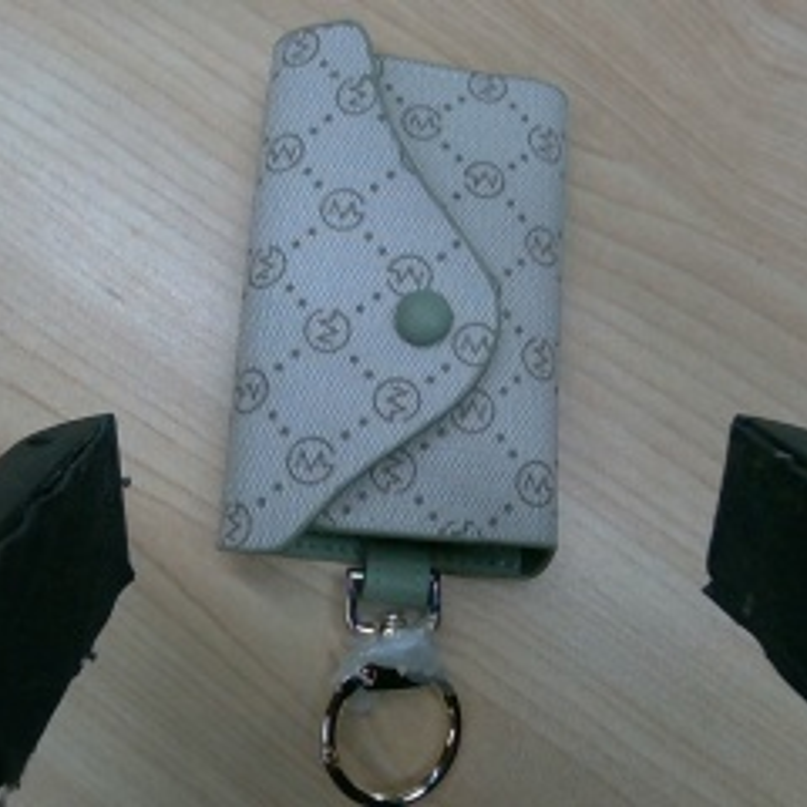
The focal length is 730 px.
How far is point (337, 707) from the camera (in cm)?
13.5
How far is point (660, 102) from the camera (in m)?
0.177
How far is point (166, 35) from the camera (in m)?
0.168
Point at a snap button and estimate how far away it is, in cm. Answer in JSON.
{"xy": [421, 311], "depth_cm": 13.2}
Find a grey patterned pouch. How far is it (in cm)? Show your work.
Pixel: (395, 395)
Endpoints: (251, 284), (556, 313)
Size in pixels = sqrt((556 - 251)**2 + (313 - 284)**2) = 306 px
Actual size ~ 5.9 cm
Distance = focal length * actual size / size in pixels = 730 * 5.9 / 306 = 14.1 cm
